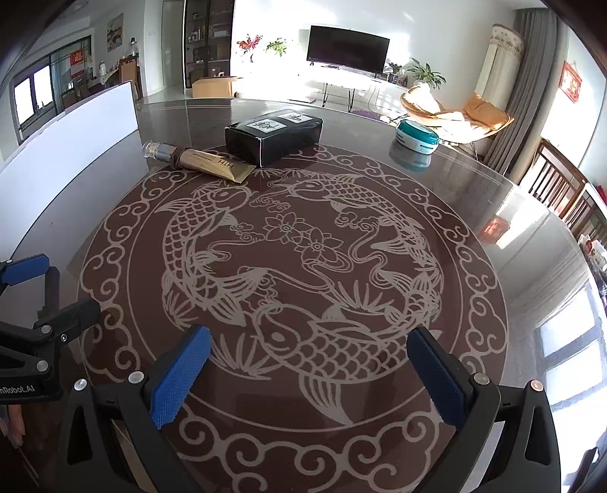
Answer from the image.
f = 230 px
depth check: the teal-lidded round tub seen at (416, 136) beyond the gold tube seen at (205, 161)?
Yes
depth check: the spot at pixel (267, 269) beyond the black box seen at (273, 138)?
No
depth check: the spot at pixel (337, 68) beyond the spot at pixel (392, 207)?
Yes
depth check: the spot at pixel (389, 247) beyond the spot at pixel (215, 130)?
No
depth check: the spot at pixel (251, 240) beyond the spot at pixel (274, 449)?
Yes
